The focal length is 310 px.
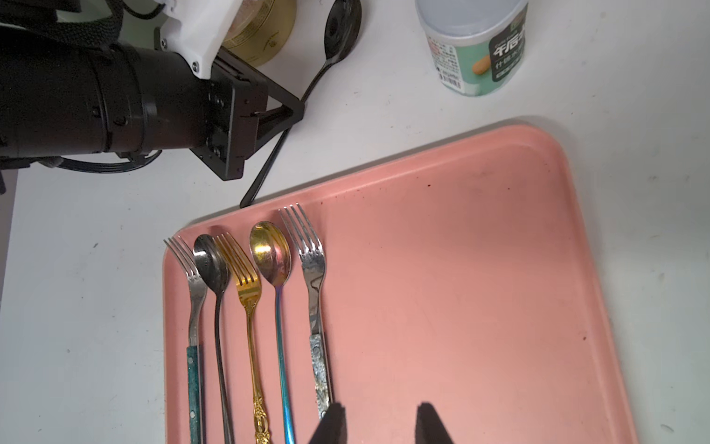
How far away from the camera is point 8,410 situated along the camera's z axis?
1.468 ft

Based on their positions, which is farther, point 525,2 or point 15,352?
point 15,352

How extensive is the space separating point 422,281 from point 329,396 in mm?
115

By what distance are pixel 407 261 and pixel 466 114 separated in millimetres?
117

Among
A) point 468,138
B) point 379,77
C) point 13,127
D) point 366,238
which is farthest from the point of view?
point 379,77

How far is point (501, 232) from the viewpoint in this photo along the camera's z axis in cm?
21.8

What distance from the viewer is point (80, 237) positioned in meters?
0.44

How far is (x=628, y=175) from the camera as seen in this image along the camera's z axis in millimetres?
192

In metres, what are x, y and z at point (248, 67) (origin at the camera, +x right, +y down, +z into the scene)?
(-0.068, -0.093, 0.218)

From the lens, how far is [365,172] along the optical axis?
26.4 cm

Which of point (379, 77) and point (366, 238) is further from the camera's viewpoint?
point (379, 77)

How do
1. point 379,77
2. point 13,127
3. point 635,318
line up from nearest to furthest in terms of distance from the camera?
1. point 13,127
2. point 635,318
3. point 379,77

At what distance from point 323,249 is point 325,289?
3.3 cm

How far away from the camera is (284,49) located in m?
0.34

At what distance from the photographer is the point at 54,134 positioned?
167 mm

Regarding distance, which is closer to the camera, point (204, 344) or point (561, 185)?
point (561, 185)

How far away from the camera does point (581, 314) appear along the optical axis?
188 millimetres

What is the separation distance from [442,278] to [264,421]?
0.20m

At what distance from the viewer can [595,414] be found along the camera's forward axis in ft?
0.58

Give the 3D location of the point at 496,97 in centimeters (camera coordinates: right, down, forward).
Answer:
(10.8, -8.8, 23.7)

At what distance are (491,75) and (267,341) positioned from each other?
0.27m

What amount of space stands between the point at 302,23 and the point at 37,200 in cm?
47.3

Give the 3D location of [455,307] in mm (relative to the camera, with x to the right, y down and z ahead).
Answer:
(74, 59, 222)
